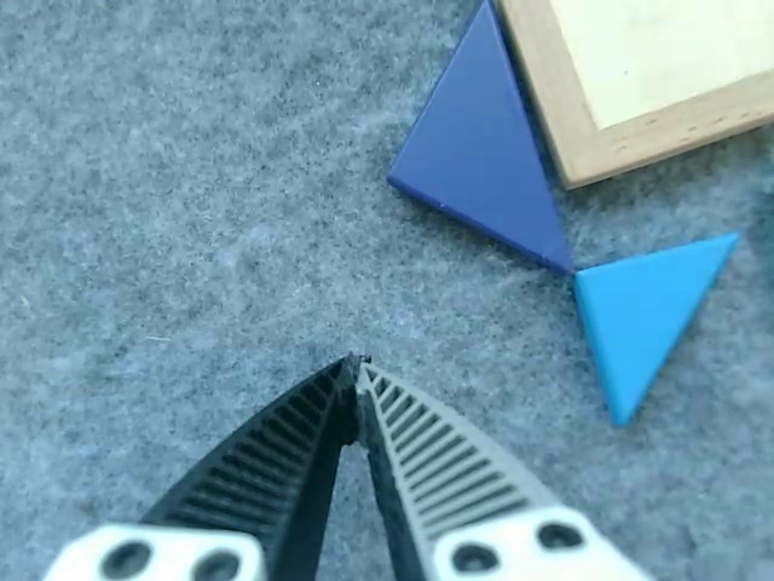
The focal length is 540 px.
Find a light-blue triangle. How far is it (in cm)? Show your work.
Location: (637, 301)
Edge pixels: (581, 271), (681, 332)
Size in the image = √((681 − 581)² + (332 − 271)²) = 117 px
True size ≈ 2.3 cm
Distance from the camera = focal length × true size / size in the image = 540 × 2.3 / 117 = 10.6 cm
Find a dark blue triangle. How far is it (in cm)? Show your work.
Location: (468, 160)
Edge pixels: (388, 179), (531, 134)
Size in the image = √((531 − 388)² + (179 − 134)²) = 150 px
True size ≈ 3.3 cm
Distance from the camera = focal length × true size / size in the image = 540 × 3.3 / 150 = 11.9 cm
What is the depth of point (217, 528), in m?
0.079
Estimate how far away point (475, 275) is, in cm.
12.9
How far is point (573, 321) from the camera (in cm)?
12.5
